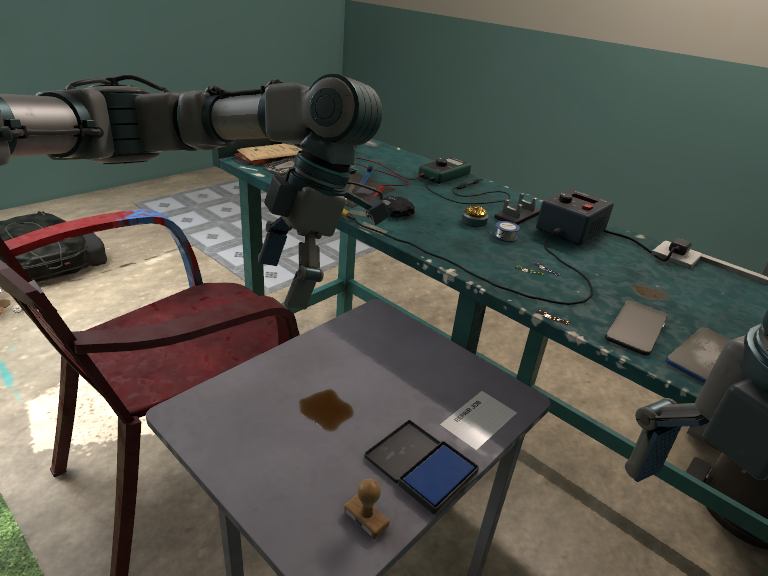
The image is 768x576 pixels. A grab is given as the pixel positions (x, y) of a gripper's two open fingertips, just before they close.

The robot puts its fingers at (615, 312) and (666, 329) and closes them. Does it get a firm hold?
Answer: Yes

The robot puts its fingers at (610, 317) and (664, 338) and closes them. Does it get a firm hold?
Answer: Yes

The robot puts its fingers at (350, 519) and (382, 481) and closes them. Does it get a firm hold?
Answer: Yes

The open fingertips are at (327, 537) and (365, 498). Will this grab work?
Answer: No

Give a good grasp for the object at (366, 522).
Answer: [[345, 498], [386, 491]]

